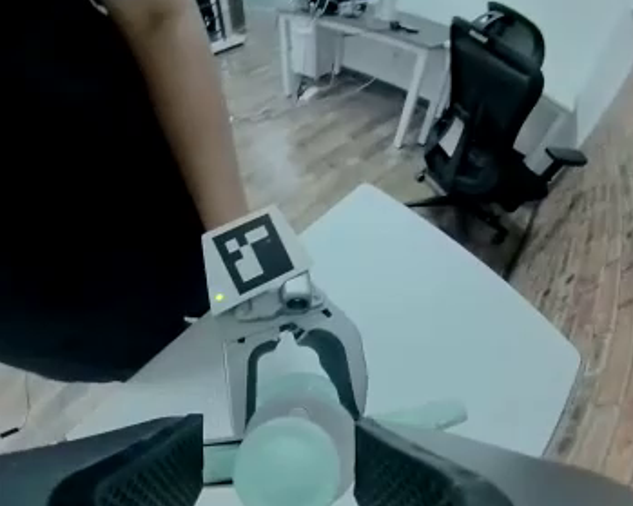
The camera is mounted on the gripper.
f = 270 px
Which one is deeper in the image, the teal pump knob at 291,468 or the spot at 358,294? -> The spot at 358,294 is further away.
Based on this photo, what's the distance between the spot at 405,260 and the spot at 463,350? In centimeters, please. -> Around 19.5 centimetres, point to point.
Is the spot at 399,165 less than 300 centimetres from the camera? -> Yes.
